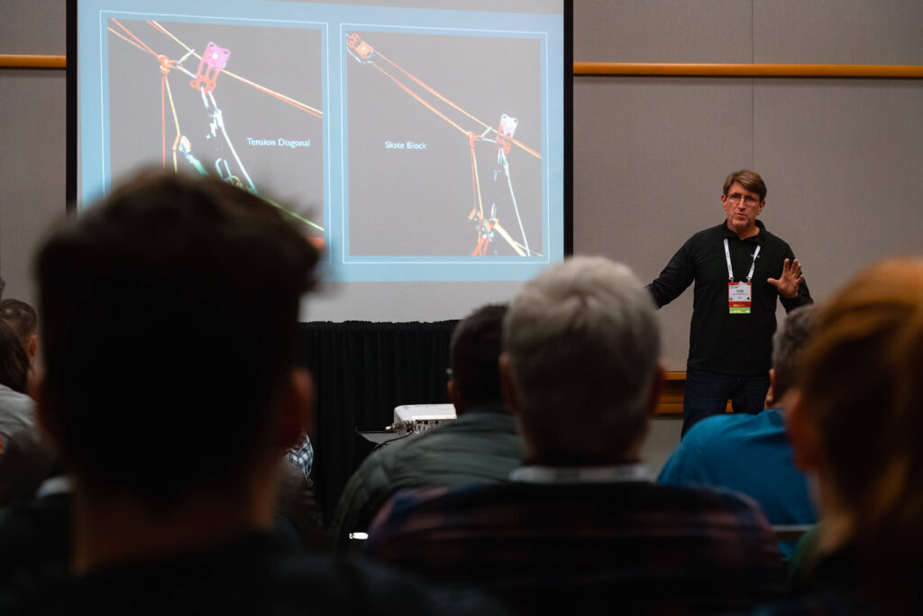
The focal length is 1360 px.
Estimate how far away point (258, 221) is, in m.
2.678
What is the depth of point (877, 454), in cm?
269.1
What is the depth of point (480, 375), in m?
3.682
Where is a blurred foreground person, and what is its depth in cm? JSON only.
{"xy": [755, 440], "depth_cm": 358.6}
